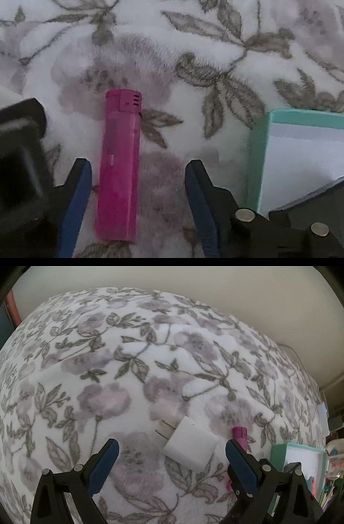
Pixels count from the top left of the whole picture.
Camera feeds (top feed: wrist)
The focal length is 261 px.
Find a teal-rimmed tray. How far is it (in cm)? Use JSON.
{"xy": [258, 154], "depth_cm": 11.0}
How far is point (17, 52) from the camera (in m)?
0.176
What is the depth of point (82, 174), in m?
0.104
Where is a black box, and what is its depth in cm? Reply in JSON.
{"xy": [339, 211], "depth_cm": 8.4}
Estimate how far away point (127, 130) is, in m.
0.136
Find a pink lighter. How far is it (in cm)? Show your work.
Pixel: (119, 165)
Edge pixels: (99, 164), (139, 166)
Apparent size = √((139 - 99)² + (166 - 164)²) = 40 px
True size ≈ 2.0 cm
Distance from the camera = focal length · true size / apparent size = 261 · 2.0 / 40 = 13.1 cm
